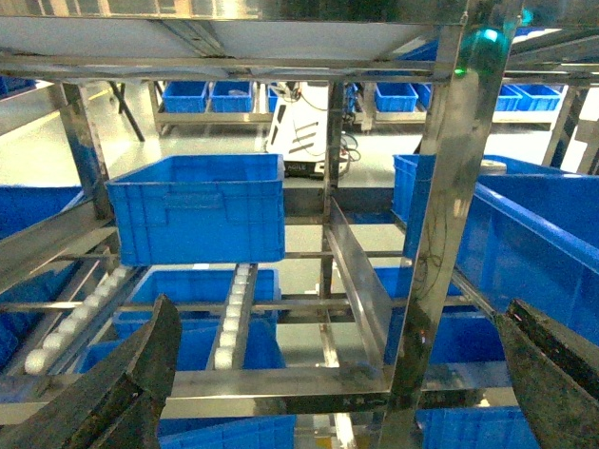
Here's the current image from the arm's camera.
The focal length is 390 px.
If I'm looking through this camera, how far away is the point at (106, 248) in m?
1.047 meters
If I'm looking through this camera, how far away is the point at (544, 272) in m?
0.454 meters
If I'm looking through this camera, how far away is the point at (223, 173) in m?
1.078 meters
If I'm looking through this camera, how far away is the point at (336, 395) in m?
0.431 meters
